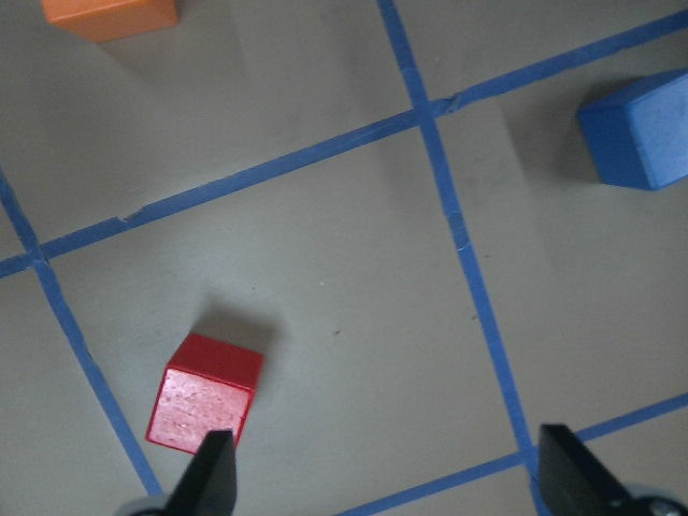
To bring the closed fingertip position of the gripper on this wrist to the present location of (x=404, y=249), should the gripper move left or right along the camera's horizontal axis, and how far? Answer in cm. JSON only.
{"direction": "right", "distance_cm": 2.4}

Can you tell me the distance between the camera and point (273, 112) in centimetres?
28.9

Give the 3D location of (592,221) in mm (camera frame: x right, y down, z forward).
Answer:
(154, -23, 312)

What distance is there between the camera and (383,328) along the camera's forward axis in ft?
1.051

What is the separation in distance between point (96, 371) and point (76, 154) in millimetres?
135

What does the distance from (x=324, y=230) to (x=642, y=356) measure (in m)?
0.229

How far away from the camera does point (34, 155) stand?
0.287 meters

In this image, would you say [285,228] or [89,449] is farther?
[89,449]

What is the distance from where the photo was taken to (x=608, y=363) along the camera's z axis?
0.334m

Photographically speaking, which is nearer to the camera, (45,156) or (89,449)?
(45,156)

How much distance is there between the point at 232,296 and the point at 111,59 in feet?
0.496

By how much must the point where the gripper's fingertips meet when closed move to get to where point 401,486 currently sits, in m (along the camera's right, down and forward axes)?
(0.026, 0.100, 0.186)

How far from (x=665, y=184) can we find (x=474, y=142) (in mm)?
102

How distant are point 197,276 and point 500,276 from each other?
0.621ft

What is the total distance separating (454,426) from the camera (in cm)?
33.8

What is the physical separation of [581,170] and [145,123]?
0.853 feet

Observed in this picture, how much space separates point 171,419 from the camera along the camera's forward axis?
0.902ft

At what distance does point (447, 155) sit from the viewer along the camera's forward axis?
11.77 inches

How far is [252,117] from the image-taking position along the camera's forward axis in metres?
0.289

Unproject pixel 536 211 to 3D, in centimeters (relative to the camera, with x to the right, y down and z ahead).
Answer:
(11.8, -2.9, 30.9)

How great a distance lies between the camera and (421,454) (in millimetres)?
341

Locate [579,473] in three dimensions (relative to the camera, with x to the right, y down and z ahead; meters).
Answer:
(0.055, 0.051, 0.118)

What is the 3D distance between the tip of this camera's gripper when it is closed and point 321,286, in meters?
0.160

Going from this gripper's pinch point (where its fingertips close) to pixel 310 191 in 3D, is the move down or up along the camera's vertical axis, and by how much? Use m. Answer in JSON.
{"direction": "up", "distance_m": 0.097}
